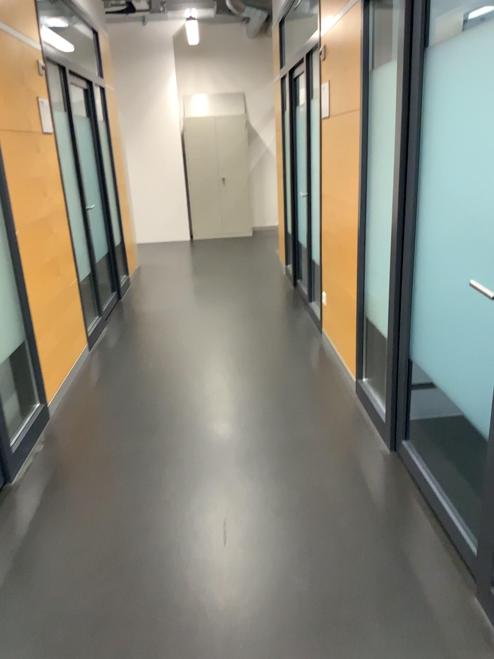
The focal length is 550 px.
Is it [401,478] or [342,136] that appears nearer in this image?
[401,478]

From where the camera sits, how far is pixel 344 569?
1.92 m

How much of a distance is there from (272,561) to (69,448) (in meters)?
1.33

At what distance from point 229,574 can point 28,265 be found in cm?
200

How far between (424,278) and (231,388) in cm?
161

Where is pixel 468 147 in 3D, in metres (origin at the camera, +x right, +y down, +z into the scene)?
(0.70, -0.55, 1.72)

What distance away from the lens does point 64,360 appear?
3504mm

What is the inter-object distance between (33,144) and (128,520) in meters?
2.11

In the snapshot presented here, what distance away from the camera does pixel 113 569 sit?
6.50ft

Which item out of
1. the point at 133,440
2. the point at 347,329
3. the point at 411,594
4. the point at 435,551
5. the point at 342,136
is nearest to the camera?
the point at 411,594

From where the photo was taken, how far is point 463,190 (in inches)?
69.5

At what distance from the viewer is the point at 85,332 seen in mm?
3996

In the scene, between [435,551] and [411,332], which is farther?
[411,332]

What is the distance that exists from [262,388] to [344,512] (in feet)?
4.16

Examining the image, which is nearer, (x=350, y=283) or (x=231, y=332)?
(x=350, y=283)

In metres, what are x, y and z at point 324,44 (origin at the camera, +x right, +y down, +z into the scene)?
(0.45, -1.60, 3.13)

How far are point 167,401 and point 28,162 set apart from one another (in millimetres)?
1561

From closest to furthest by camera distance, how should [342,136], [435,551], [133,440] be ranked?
[435,551] → [133,440] → [342,136]

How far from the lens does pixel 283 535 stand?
6.91ft

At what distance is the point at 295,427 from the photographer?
2912mm

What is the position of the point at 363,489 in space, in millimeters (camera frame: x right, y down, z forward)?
(505, 721, 2361)

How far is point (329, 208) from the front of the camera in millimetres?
3645

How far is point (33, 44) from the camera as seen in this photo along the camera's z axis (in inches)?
125
